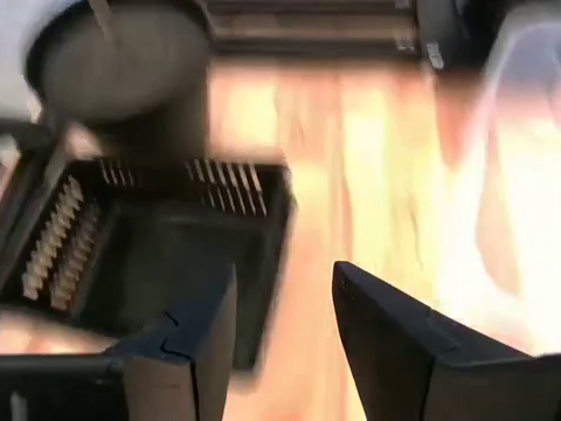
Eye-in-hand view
whats closer to the camera the black basket located at [153, 257] or pixel [247, 110]
Answer: The black basket located at [153, 257]
Which one is deeper in the image, pixel [229, 157] or pixel [359, 328]?
Answer: Pixel [229, 157]
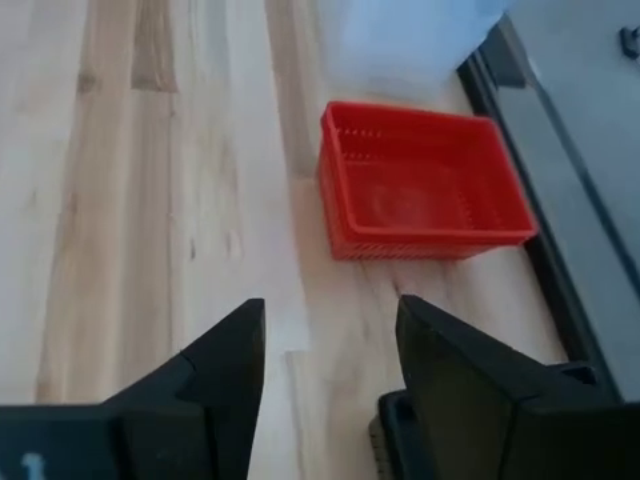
whats closer to the camera the red baskets located at [418, 179] or pixel [60, 194]
Answer: Pixel [60, 194]
Which one is deeper in the image, pixel [630, 78] or pixel [318, 308]?
Answer: Pixel [630, 78]
